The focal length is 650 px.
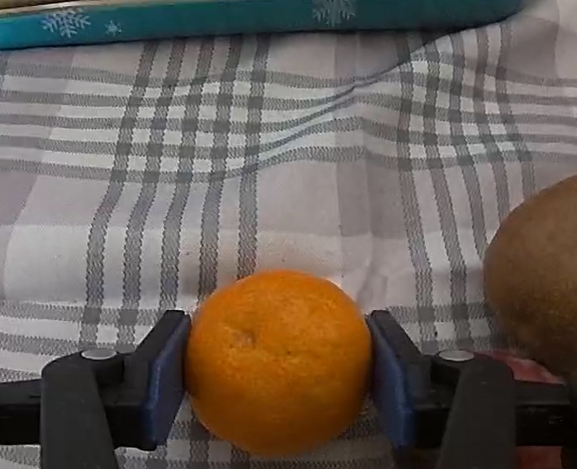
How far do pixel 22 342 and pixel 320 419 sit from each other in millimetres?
91

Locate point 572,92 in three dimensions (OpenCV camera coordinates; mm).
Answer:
(112, -54, 232)

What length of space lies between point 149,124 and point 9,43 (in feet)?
0.224

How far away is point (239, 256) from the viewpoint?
187mm

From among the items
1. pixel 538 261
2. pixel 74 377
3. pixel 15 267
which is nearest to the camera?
pixel 74 377

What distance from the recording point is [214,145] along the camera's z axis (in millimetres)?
210

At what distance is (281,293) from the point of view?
13.6 cm

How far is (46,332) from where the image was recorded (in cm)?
17.1

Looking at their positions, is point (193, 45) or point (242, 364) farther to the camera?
point (193, 45)

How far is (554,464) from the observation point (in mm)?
136

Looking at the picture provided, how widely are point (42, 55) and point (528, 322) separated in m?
0.191

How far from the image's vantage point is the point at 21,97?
21.6cm

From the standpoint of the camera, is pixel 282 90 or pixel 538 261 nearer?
pixel 538 261

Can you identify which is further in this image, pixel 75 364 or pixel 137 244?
pixel 137 244

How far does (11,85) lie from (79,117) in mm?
32

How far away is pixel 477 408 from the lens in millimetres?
87

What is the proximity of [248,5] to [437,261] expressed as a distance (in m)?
0.113

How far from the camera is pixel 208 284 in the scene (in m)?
0.183

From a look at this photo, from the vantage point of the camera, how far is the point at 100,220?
0.192 m

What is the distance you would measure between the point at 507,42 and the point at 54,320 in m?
0.194

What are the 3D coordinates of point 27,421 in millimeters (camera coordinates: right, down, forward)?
(-42, 31, 94)

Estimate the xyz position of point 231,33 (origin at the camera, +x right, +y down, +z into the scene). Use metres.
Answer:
(-0.021, -0.076, 0.234)

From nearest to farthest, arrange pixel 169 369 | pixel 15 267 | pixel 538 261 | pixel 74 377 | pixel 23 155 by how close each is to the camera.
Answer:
pixel 74 377, pixel 169 369, pixel 538 261, pixel 15 267, pixel 23 155
